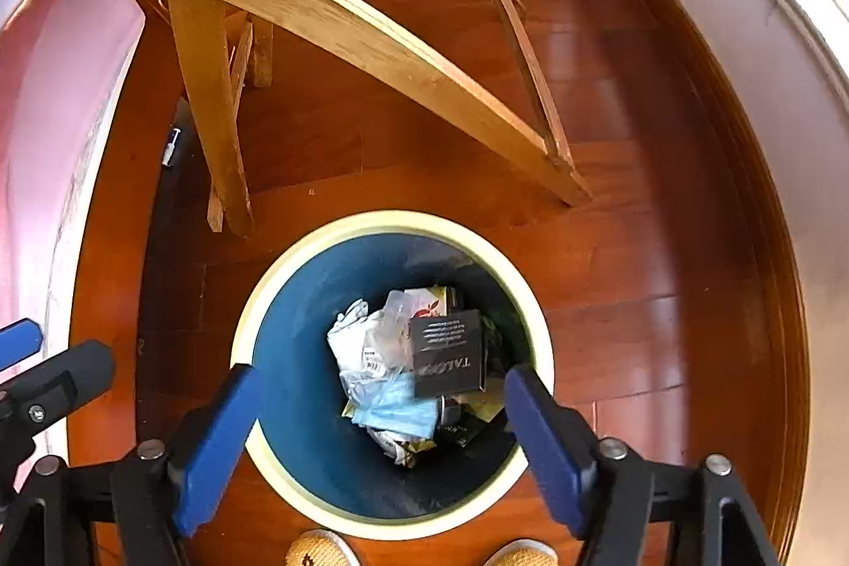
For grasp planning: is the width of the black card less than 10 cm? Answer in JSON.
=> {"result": true}
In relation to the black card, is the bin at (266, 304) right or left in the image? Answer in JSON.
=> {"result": "left"}
